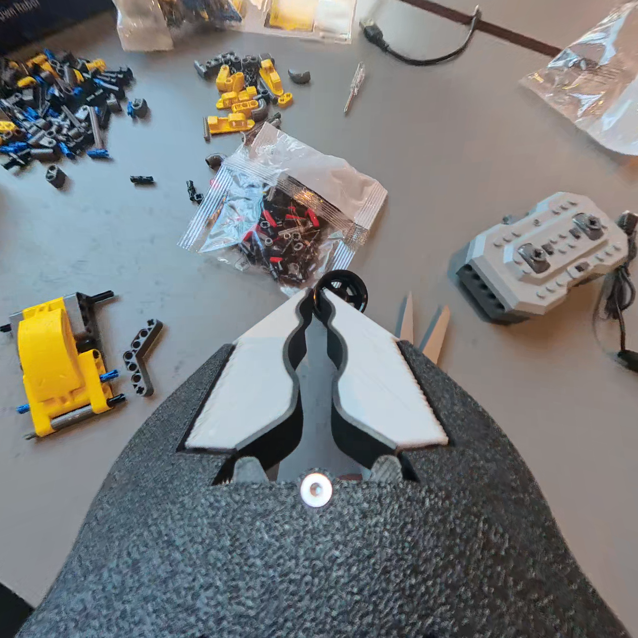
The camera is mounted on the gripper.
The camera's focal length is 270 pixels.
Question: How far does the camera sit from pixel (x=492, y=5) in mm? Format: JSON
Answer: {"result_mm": 303}

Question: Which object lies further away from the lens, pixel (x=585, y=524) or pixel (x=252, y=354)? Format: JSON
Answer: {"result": "pixel (x=585, y=524)"}

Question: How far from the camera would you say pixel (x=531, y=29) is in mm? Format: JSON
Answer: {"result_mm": 294}

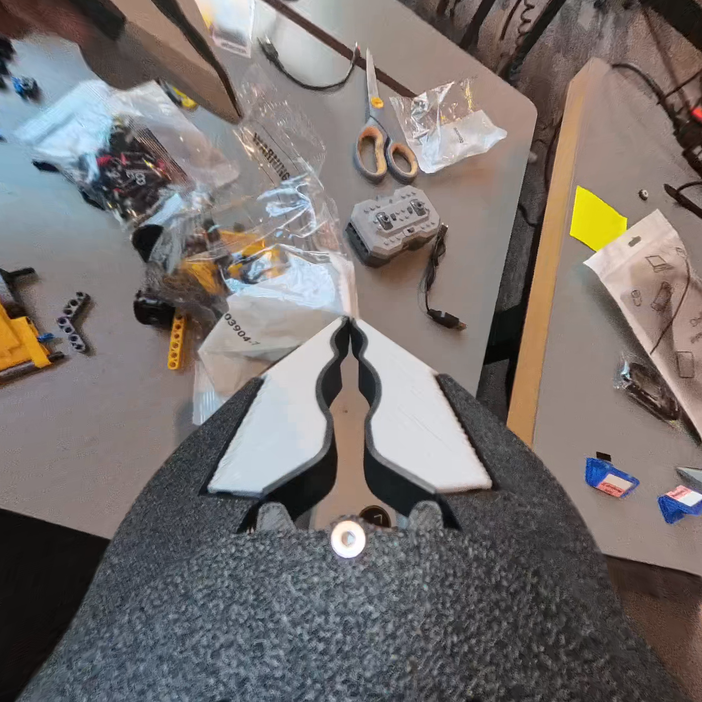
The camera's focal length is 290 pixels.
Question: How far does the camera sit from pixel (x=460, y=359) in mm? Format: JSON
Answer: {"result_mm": 339}

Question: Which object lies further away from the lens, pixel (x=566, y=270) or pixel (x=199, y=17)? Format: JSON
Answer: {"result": "pixel (x=566, y=270)"}

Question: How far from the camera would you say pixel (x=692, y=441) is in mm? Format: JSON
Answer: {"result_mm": 299}

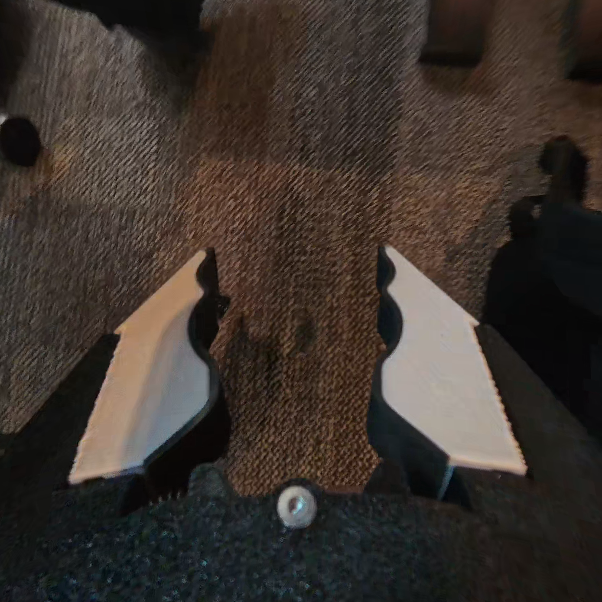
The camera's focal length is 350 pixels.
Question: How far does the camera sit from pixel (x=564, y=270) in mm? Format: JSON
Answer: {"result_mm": 241}

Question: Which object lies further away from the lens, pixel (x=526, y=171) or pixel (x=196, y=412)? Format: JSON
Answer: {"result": "pixel (x=526, y=171)"}

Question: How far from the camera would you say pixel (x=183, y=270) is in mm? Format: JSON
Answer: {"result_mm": 114}

